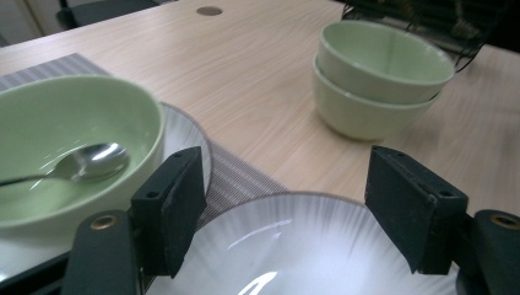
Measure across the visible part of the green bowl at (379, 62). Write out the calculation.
Real size ~ 10.4 cm
Edge pixels: (319, 44), (444, 83)
Apparent size = sqrt((444 - 319)**2 + (83 - 44)**2) = 131 px
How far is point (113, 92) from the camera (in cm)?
19.7
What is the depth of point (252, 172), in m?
0.237
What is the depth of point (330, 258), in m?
0.173
